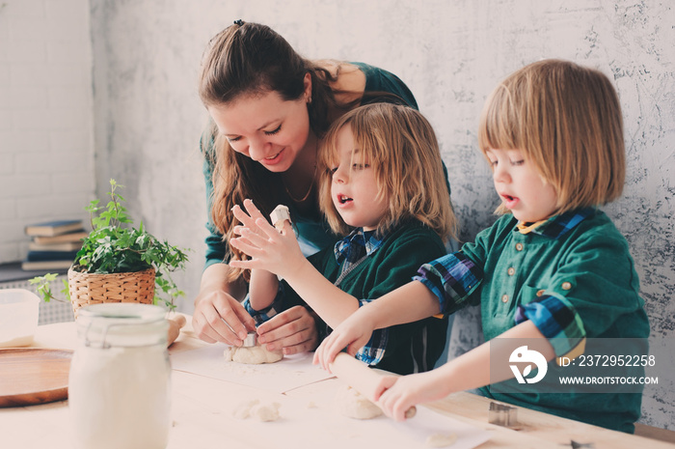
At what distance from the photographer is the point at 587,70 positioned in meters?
1.02

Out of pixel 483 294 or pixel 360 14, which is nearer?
pixel 483 294

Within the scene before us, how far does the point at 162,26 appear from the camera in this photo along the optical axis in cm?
273

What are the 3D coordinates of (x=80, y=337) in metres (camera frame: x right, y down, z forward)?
(-0.30, 0.13, 0.74)

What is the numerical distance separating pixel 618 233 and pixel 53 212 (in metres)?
2.81

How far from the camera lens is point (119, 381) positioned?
0.71 meters

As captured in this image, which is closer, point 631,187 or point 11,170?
point 631,187

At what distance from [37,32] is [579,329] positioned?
2.98 metres

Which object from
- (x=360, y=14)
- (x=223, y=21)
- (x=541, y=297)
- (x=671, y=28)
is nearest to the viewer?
(x=541, y=297)

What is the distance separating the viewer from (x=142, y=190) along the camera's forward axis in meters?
2.97

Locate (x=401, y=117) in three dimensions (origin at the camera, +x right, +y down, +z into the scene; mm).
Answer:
(135, -226, 1341)

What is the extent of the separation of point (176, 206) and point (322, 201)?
4.90 ft

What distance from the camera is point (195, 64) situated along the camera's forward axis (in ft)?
8.42

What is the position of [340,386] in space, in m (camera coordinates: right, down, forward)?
(0.01, 0.26, 1.00)

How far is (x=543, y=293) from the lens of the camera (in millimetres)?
976

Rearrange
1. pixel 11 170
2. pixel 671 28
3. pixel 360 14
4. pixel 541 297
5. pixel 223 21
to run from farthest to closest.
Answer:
1. pixel 11 170
2. pixel 223 21
3. pixel 360 14
4. pixel 671 28
5. pixel 541 297

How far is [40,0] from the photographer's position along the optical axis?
9.96 ft

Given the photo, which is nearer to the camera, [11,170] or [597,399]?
[597,399]

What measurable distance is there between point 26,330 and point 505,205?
3.14 ft

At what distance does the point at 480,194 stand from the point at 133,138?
1.96 meters

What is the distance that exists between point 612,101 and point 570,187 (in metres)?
0.16

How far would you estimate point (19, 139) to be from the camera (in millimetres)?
2998

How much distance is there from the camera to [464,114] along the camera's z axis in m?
1.60
